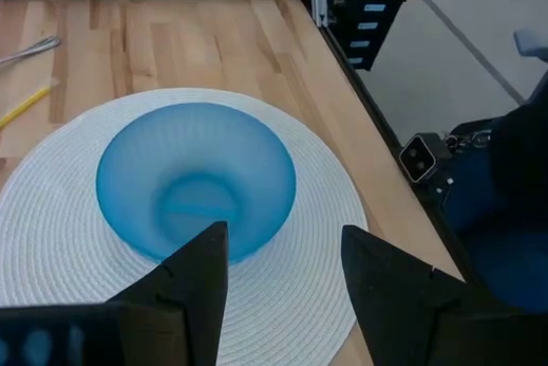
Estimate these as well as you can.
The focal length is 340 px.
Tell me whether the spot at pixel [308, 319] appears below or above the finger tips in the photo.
below
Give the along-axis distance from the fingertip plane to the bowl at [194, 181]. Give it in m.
0.256
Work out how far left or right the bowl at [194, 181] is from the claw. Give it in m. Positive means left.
0.081
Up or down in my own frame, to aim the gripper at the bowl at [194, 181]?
down
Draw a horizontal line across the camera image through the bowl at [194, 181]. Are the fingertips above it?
no
